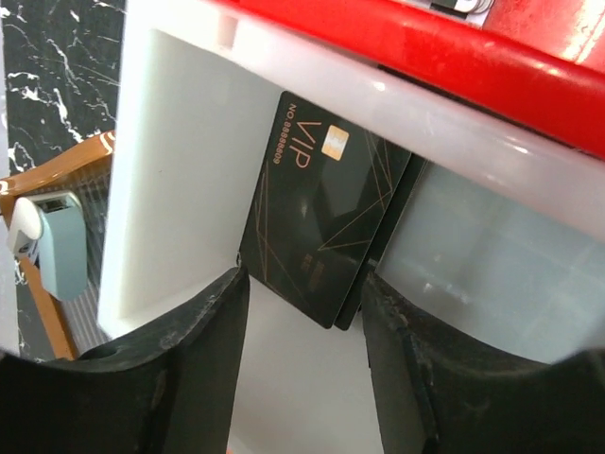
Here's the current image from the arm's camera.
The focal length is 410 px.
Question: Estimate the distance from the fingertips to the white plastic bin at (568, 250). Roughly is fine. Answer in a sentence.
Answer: It measures 0.09 metres.

